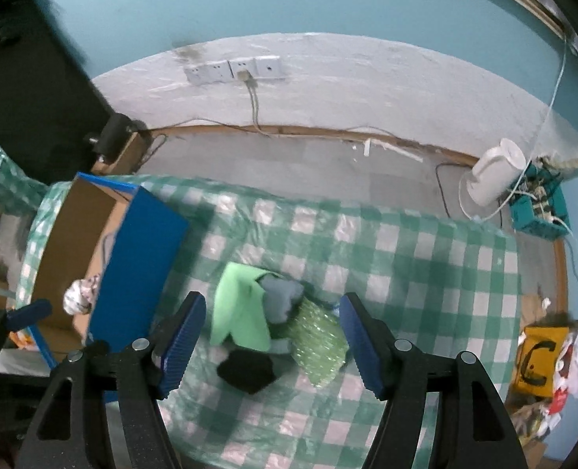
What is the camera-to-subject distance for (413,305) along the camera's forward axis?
29.1cm

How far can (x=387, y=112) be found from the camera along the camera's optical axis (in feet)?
2.232

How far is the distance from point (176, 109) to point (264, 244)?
2.708 ft

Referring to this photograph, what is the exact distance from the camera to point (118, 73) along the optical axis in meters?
0.607

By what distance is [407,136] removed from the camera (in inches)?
29.51

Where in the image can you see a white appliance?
(492, 177)

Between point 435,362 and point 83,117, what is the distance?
3.974 feet

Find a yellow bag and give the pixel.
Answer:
[537,362]

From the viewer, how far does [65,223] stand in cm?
29.1

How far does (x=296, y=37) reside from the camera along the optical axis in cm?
49.5

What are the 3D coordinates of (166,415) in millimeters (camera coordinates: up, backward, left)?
(-259, -240, 169)

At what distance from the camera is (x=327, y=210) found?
1.064 feet

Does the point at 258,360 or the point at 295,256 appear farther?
the point at 295,256

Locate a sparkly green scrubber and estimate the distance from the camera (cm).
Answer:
(318,346), 24.3 cm

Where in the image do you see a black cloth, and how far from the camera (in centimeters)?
(248, 368), 24.1 centimeters

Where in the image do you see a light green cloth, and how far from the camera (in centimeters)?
(240,311), 28.8 centimeters

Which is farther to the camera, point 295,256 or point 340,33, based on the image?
point 340,33

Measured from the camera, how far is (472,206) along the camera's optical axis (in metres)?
0.692

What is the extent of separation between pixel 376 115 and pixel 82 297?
91.7cm

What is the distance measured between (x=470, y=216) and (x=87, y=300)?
1.071 metres

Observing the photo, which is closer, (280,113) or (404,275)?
(404,275)

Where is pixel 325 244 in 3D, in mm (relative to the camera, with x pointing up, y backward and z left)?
(-14, -322, -49)
